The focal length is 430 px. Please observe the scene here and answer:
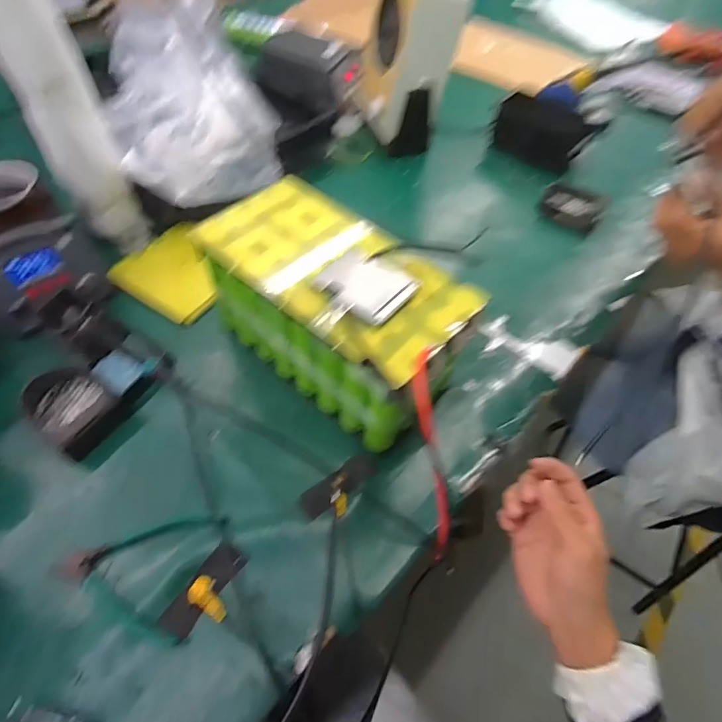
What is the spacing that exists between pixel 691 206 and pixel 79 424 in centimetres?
66.0

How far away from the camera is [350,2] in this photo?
1.16 metres

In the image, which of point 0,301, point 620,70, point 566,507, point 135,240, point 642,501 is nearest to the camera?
point 566,507

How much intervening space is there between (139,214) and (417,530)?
1.846 feet

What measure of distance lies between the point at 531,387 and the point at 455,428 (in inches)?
4.38

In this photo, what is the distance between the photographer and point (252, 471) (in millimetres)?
448

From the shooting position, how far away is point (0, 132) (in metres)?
0.73

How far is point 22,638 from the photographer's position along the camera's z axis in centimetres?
36.4

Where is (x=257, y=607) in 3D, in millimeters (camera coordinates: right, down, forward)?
(-91, 217, 382)

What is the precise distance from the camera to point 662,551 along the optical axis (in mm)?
1003

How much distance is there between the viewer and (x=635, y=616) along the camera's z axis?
3.407 feet

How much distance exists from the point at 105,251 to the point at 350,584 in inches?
21.42

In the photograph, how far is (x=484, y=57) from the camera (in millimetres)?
1079

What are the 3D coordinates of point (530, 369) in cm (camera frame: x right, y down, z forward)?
(21.1, 1.0, 53.8)

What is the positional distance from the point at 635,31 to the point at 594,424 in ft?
3.89

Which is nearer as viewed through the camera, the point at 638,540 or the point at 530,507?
the point at 530,507

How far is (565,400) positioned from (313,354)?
22.15 inches

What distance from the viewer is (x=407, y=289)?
39.1cm

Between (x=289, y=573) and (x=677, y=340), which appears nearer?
(x=289, y=573)

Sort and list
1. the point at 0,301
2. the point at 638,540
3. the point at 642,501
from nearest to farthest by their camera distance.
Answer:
the point at 0,301, the point at 642,501, the point at 638,540

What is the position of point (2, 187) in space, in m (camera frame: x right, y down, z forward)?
(-0.436, -0.211, 0.527)

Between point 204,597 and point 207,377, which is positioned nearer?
point 204,597

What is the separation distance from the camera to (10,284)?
49.0 centimetres
